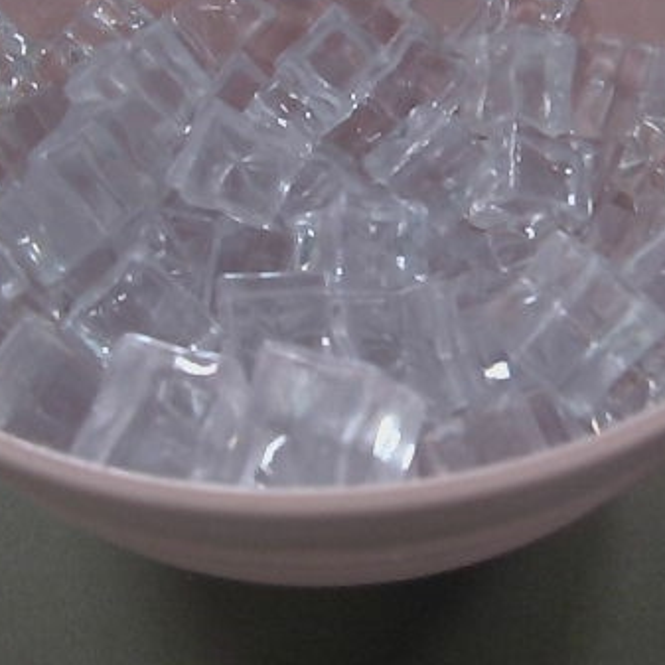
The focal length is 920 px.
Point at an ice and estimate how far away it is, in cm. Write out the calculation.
Location: (166, 413)
Endpoints: (99, 393), (243, 428)
Size in the image = √((243 - 99)² + (428 - 393)²) = 148 px
Physical size ≈ 2.3 cm
Depth = focal length × physical size / size in the image = 920 × 2.3 / 148 = 14.3 cm
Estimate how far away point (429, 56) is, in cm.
24.3
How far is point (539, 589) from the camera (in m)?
0.202
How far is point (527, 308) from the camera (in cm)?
16.7
